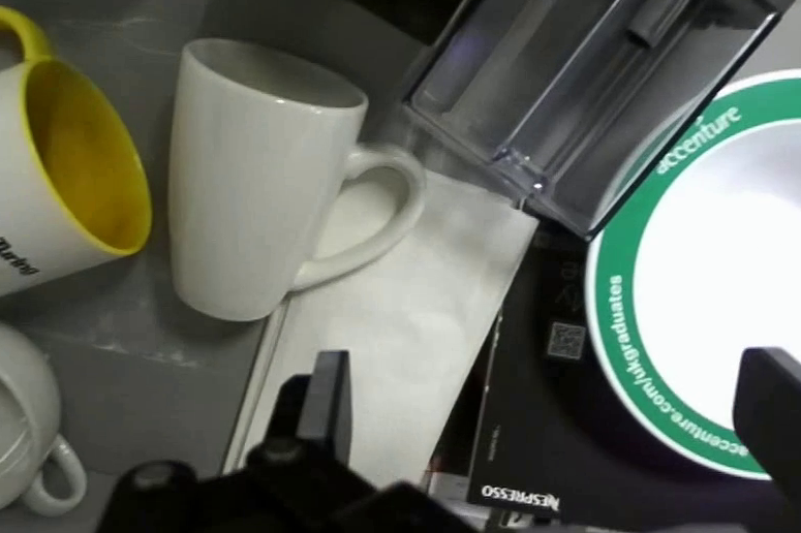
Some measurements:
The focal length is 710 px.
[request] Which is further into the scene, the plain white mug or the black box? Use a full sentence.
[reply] Between the plain white mug and the black box, the one lying at greater depth is the black box.
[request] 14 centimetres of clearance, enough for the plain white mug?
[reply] Yes
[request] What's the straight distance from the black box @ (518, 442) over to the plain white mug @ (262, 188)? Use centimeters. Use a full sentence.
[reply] Going straight from the black box to the plain white mug covers 17.0 centimetres.
